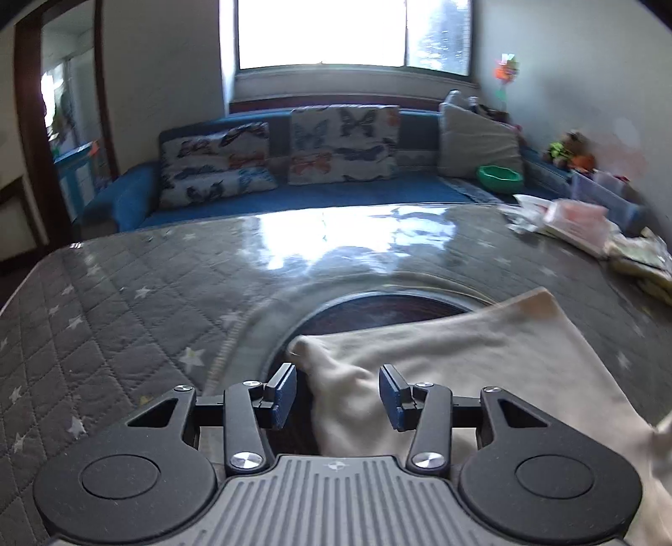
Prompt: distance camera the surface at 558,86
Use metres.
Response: Looks like 1.33 m.

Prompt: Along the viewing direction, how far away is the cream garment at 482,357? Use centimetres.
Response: Close to 25 cm.

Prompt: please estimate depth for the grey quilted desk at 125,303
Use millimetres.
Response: It's about 305 mm away.

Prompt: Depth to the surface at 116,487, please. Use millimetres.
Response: Somewhere near 41 mm.

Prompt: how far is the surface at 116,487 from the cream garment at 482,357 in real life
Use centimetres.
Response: Close to 27 cm.

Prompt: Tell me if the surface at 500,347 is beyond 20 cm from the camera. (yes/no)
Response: Yes

